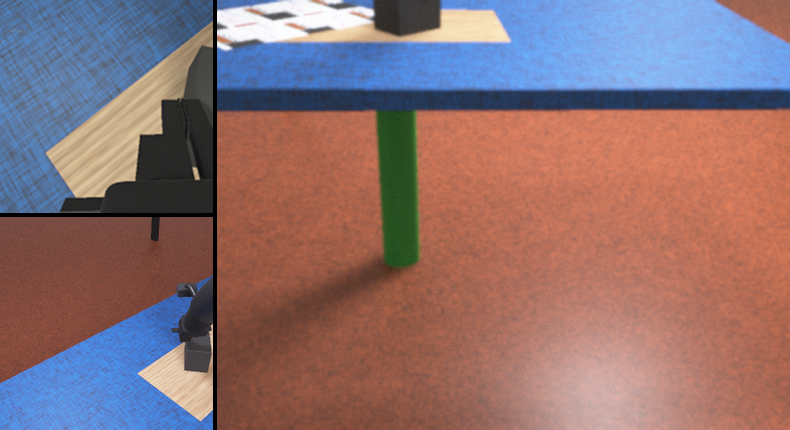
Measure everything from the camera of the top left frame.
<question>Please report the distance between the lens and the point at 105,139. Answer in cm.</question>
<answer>22.3 cm.</answer>
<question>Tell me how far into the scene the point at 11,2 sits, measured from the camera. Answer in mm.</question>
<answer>260 mm.</answer>
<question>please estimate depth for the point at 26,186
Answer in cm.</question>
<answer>24.0 cm.</answer>
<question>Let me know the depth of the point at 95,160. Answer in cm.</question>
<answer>22.5 cm.</answer>
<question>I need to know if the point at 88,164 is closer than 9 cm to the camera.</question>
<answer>Nope.</answer>
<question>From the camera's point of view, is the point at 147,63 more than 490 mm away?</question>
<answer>Nope.</answer>
